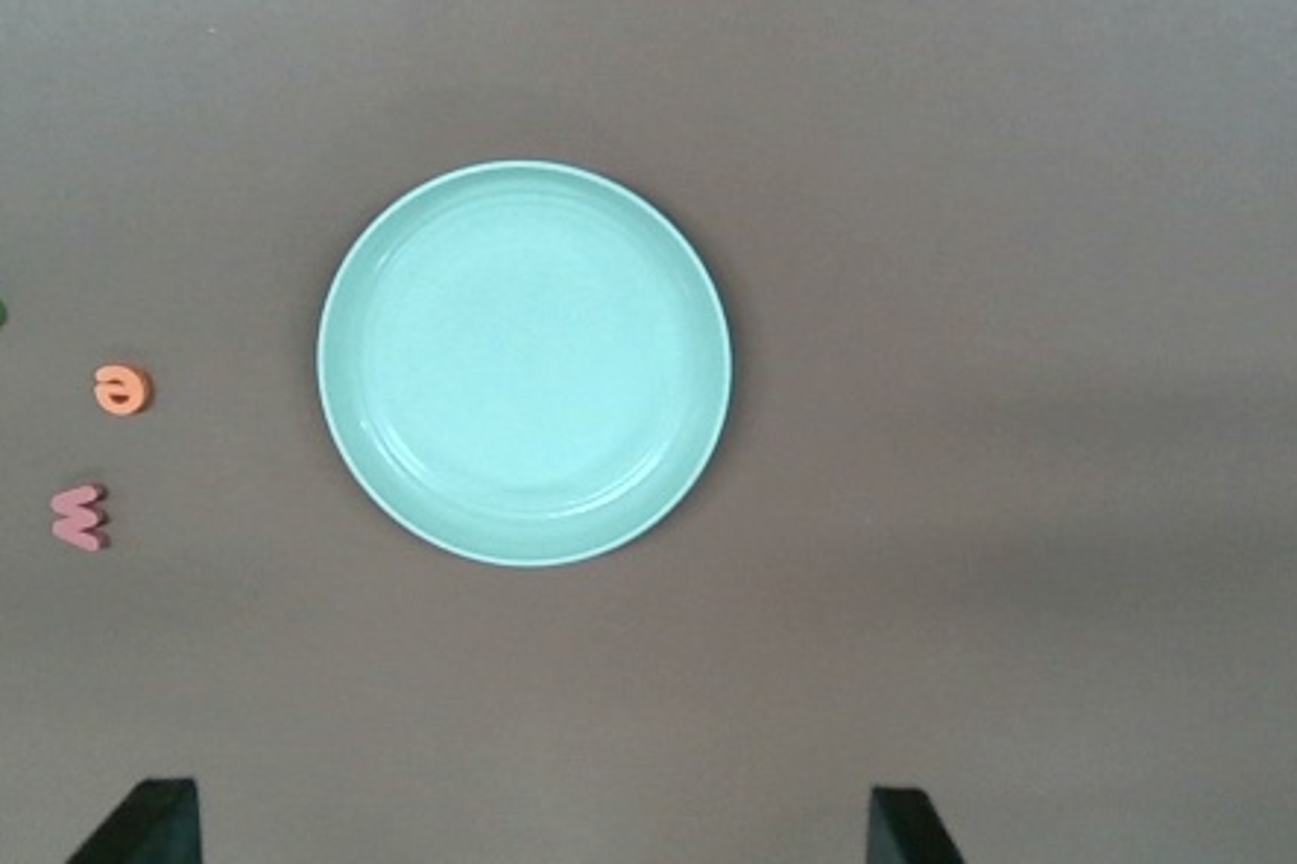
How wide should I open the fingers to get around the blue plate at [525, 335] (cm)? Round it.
I'd put it at 20 cm.

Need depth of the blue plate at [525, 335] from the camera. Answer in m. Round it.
It's roughly 0.56 m from the lens.

